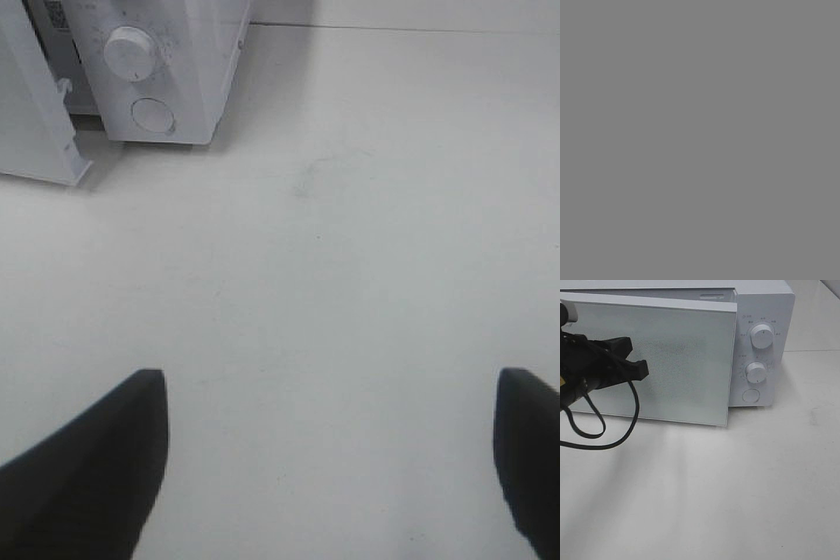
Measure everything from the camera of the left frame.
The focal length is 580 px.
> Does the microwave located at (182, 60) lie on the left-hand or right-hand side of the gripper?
My answer: left.
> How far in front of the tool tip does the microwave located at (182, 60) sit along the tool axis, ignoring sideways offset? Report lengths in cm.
About 38.4 cm.
